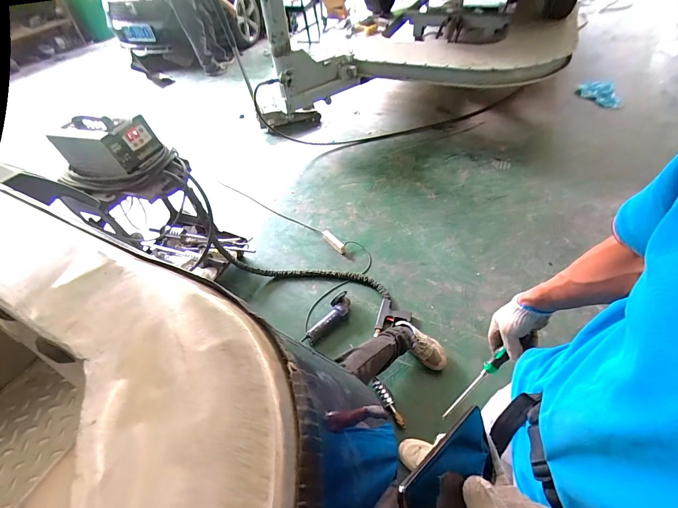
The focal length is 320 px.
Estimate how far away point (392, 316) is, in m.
1.530
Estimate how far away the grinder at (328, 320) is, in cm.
156.4
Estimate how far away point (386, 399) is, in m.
1.280
